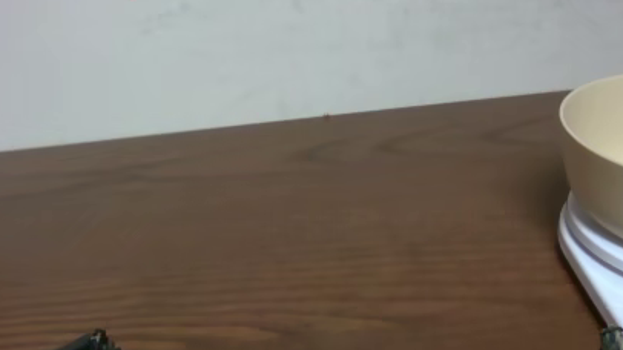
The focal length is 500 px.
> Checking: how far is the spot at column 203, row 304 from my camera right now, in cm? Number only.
35
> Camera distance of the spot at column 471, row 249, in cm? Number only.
36
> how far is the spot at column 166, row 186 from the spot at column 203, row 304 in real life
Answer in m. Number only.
0.19
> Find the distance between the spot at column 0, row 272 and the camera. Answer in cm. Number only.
43
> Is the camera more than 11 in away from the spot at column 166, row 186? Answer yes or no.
yes
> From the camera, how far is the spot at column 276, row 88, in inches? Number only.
24
